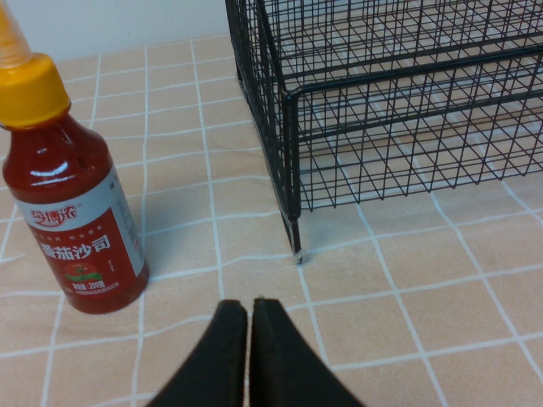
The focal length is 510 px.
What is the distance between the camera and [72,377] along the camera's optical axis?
0.264 meters

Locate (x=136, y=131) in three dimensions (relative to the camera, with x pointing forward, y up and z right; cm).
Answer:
(43.9, 6.2, -11.8)

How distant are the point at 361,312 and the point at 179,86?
304 mm

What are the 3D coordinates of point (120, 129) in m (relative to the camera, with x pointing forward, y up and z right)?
(0.444, 0.066, -0.133)

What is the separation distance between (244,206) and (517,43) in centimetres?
32.3

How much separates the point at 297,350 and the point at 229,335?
1.3 cm

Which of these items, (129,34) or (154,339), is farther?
(129,34)

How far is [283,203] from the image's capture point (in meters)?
0.311

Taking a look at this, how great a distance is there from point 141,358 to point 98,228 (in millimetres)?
75

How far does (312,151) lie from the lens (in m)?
0.398

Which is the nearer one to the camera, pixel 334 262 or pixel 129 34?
pixel 334 262

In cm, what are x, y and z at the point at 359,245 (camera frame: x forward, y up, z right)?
(32.4, -2.6, 5.5)

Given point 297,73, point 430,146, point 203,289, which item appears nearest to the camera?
point 203,289

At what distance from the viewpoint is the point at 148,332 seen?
0.930 ft

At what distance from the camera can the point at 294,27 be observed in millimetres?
543

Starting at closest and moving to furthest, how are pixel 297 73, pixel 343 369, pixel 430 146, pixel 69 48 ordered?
pixel 343 369 → pixel 430 146 → pixel 297 73 → pixel 69 48

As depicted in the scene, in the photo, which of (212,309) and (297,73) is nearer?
(212,309)

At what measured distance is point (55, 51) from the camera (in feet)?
1.811

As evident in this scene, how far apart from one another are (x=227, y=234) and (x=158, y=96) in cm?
20.5

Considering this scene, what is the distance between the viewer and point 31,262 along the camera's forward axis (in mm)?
328

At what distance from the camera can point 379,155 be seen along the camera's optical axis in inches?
15.33

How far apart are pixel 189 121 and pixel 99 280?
0.678ft

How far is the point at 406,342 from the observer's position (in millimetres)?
271
